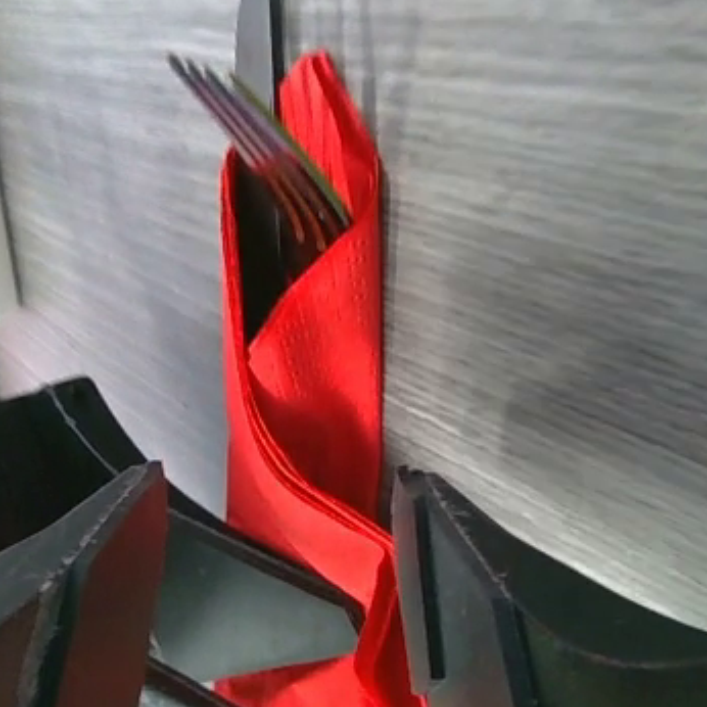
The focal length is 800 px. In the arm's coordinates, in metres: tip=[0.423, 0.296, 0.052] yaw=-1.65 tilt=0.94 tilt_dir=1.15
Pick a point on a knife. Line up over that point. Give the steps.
Knife: pixel (258, 52)
Where the gripper would land: (417, 414)
Offset right in the picture ≈ -0.048 m
Offset up in the picture ≈ 0.064 m
Picture right, in the arm's axes = (cos(yaw), sin(yaw)) = (cos(-1.65), sin(-1.65)) = (-0.079, -0.997)
Picture up, in the arm's axes = (-sin(yaw), cos(yaw)) = (0.997, -0.079)
Move = offset right * picture right + offset up * picture up = -0.048 * (-0.079, -0.997) + 0.064 * (0.997, -0.079) = (0.068, 0.043) m
New position = tip + move = (0.423, 0.296) + (0.068, 0.043) = (0.491, 0.339) m
Distance to move = sqrt(0.068^2 + 0.043^2) = 0.080 m
Lined up before moving (within 0.02 m)? 0.080 >= 0.02, so no
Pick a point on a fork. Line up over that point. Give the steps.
Fork: pixel (313, 209)
Where the gripper would land: (417, 414)
Offset right in the picture ≈ -0.026 m
Offset up in the picture ≈ 0.039 m
Picture right, in the arm's axes = (cos(yaw), sin(yaw)) = (cos(-1.65), sin(-1.65)) = (-0.079, -0.997)
Picture up, in the arm's axes = (-sin(yaw), cos(yaw)) = (0.997, -0.079)
Move = offset right * picture right + offset up * picture up = -0.026 * (-0.079, -0.997) + 0.039 * (0.997, -0.079) = (0.041, 0.023) m
New position = tip + move = (0.423, 0.296) + (0.041, 0.023) = (0.464, 0.319) m
Distance to move = sqrt(0.041^2 + 0.023^2) = 0.047 m
Lined up before moving (within 0.02 m)? 0.047 >= 0.02, so no
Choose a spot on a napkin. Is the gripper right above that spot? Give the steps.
Napkin: pixel (325, 505)
Where the gripper would land: (417, 414)
Offset right in the picture ≈ -0.007 m
Offset up in the picture ≈ -0.021 m
Picture right, in the arm's axes = (cos(yaw), sin(yaw)) = (cos(-1.65), sin(-1.65)) = (-0.079, -0.997)
Picture up, in the arm's axes = (-sin(yaw), cos(yaw)) = (0.997, -0.079)
Move = offset right * picture right + offset up * picture up = -0.007 * (-0.079, -0.997) + (-0.021) * (0.997, -0.079) = (-0.020, 0.009) m
New position = tip + move = (0.423, 0.296) + (-0.020, 0.009) = (0.403, 0.305) m
Distance to move = sqrt((-0.020)^2 + 0.009^2) = 0.022 m
Lined up (within 0.02 m)? 0.022 >= 0.02, so no
